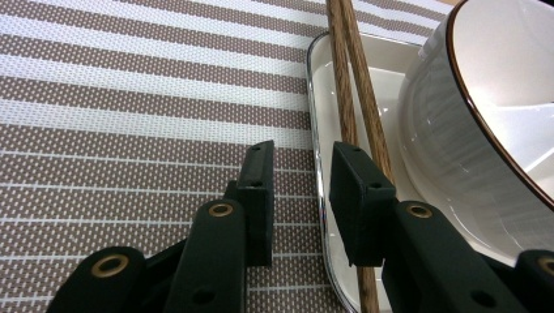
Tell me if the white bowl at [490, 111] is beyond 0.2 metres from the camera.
no
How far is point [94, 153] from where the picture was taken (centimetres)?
11.4 centimetres
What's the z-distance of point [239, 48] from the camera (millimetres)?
157 millimetres
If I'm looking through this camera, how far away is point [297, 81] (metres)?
0.158 metres
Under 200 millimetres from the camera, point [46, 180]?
yes
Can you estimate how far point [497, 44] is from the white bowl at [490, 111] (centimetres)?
3.1 centimetres
